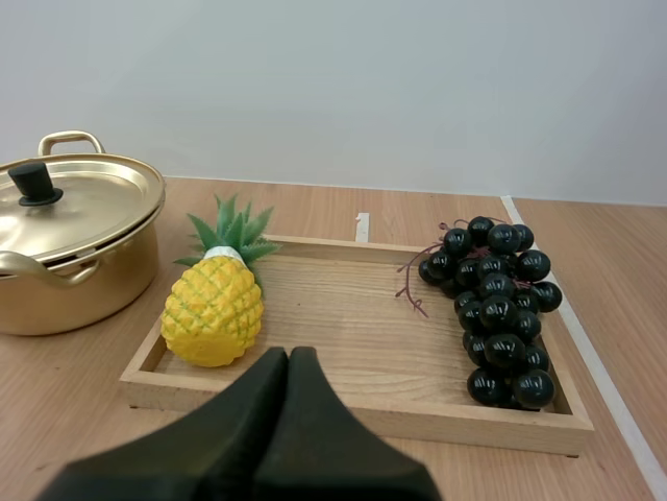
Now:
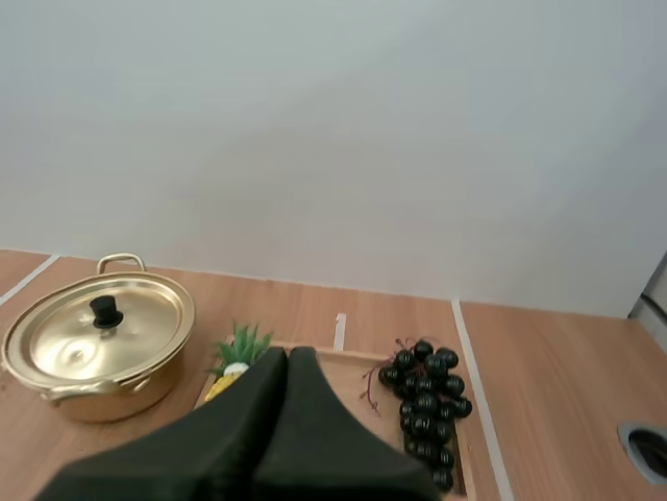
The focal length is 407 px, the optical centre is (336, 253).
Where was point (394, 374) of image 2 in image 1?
[443, 260]
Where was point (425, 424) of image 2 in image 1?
[502, 309]
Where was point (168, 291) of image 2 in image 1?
[129, 172]
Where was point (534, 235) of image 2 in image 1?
[617, 93]
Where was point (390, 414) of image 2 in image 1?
[440, 317]
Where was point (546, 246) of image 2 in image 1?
[632, 110]
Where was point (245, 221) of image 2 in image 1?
[235, 100]
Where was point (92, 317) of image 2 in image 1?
[18, 196]
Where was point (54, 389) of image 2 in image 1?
out of view
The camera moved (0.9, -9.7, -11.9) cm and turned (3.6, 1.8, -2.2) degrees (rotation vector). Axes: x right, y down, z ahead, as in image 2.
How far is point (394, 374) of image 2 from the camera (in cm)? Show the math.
Match in image 1: (443, 260)
Lens distortion: small
Corrected for the turn = (443, 260) rotated by (-3.6, -1.8, 2.2) degrees = (429, 289)
Parallax in y = 289 - 374 = -85 px
Pixels from centre = 289 - 253 = 36 px
Depth = (focal length × move down - pixels from centre × move ahead) / parallax = (407 × (-9.7) - 36 × (-11.9)) / (-85) = (-3947.9 - (-428.4)) / (-85) = -3519.5 / (-85) = 41.4 cm
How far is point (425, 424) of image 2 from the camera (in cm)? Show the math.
Match in image 1: (502, 309)
Lens distortion: small
Corrected for the turn = (502, 309) rotated by (-3.6, -1.8, 2.2) degrees = (486, 341)
Parallax in y = 341 - 424 = -83 px
Pixels from centre = 341 - 253 = 88 px
Depth = (focal length × move down - pixels from centre × move ahead) / parallax = (407 × (-9.7) - 88 × (-11.9)) / (-83) = (-3947.9 - (-1047.2)) / (-83) = -2900.7 / (-83) = 34.9 cm
